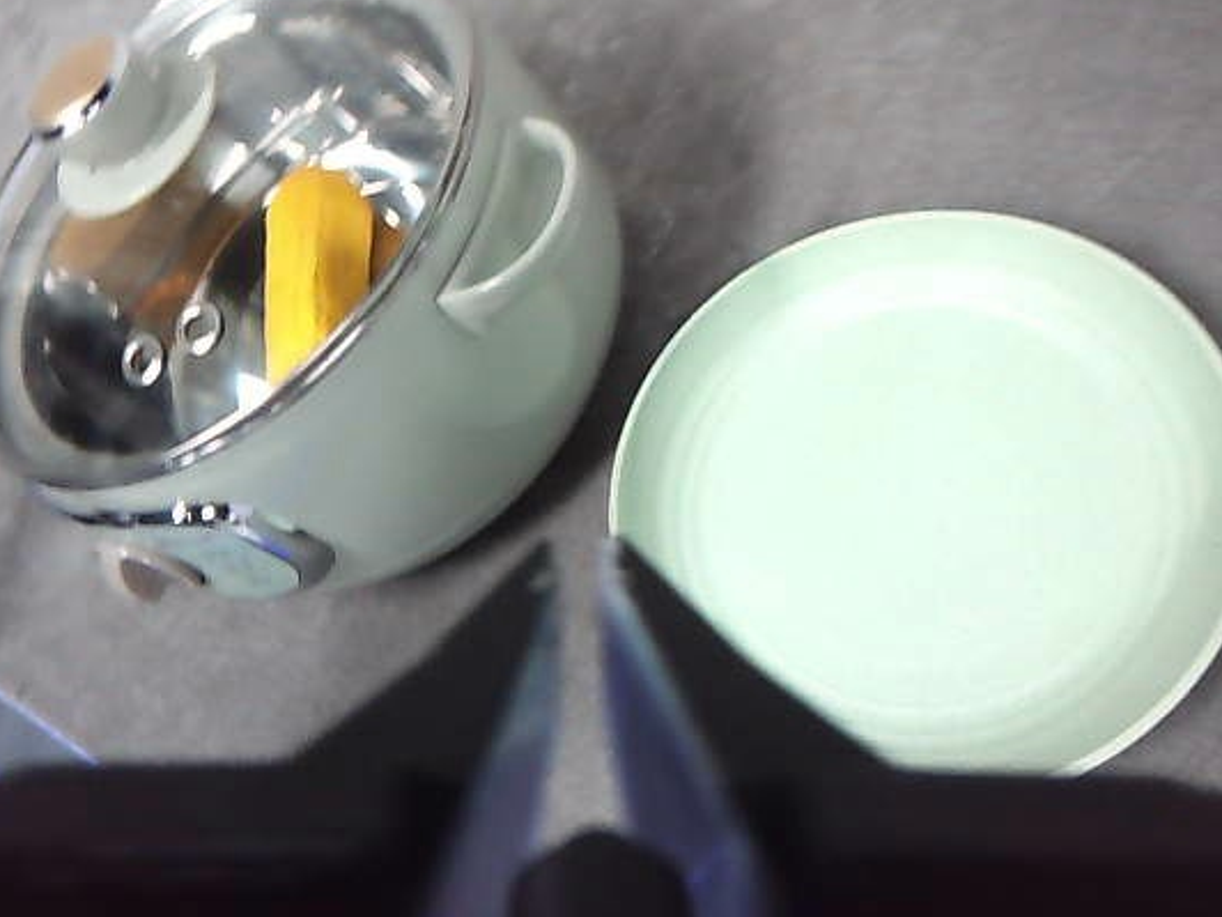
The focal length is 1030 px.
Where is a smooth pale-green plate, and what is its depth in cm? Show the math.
Position in the image: (940, 458)
Endpoints: (712, 297), (1211, 657)
Span in the image = √((1211 − 712)² + (657 − 297)²) = 615 px
Real span ≈ 19.8 cm
Distance from the camera = focal length × real span / span in the image = 1030 × 19.8 / 615 = 33.2 cm
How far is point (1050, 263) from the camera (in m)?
0.350
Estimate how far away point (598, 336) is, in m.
0.398
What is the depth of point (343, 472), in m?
0.339
